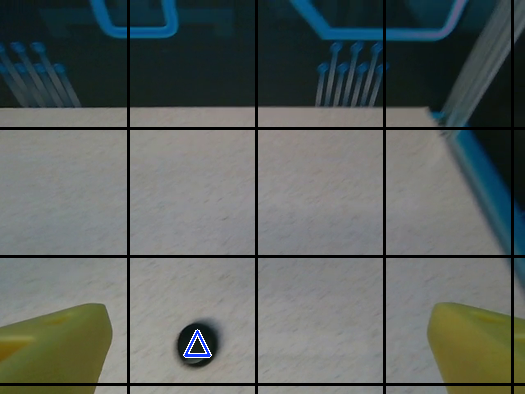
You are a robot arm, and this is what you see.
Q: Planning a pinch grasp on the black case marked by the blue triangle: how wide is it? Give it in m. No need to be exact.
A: approximately 0.05 m
